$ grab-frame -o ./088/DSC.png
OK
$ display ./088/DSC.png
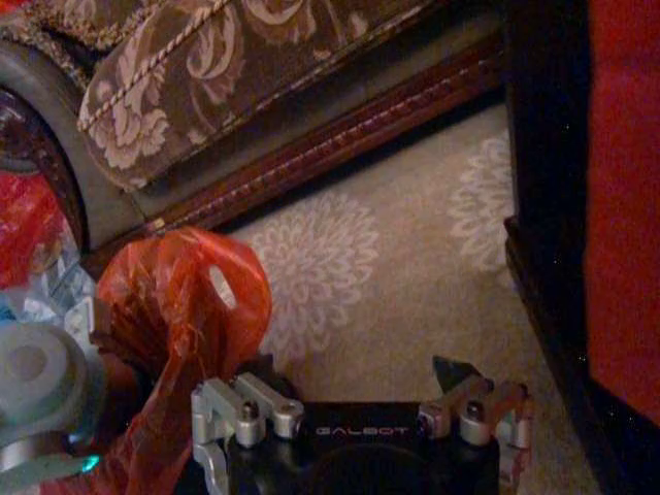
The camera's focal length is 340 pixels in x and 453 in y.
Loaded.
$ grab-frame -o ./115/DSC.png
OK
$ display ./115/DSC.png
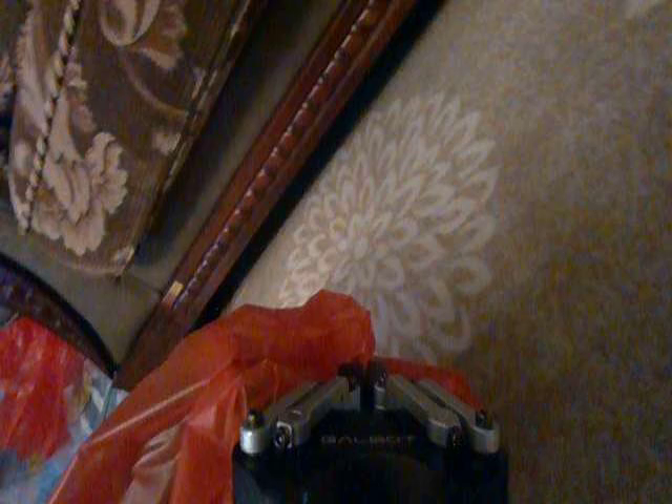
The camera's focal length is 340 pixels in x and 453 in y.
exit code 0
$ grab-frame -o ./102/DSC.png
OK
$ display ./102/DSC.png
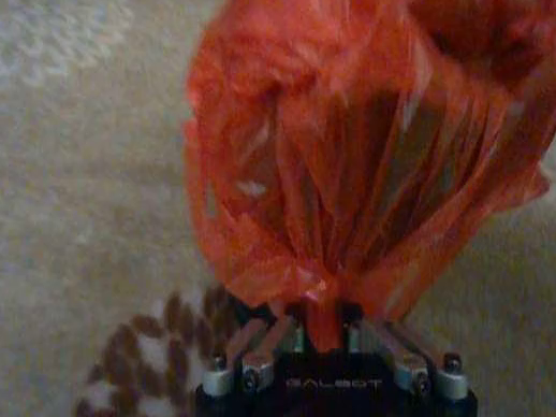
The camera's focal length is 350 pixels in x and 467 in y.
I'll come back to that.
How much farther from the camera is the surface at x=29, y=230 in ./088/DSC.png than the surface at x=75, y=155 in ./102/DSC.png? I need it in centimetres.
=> 56.0 cm
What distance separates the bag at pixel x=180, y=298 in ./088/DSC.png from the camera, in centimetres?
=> about 40.7 cm
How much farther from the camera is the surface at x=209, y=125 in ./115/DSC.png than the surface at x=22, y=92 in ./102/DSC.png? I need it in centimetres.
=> 9.3 cm
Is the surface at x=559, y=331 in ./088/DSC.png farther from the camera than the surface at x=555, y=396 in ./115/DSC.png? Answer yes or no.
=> yes
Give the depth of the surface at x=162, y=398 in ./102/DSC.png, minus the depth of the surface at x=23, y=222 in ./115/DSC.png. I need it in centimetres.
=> -20.0 cm
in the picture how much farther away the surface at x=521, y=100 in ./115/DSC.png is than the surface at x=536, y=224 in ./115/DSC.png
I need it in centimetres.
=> about 6.2 cm
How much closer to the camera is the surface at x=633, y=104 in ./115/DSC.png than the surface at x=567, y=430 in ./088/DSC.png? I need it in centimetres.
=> 8.8 cm
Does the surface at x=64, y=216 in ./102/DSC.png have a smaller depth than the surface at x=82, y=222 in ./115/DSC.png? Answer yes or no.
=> yes
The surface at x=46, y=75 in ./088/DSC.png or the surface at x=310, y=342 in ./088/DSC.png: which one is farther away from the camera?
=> the surface at x=46, y=75 in ./088/DSC.png
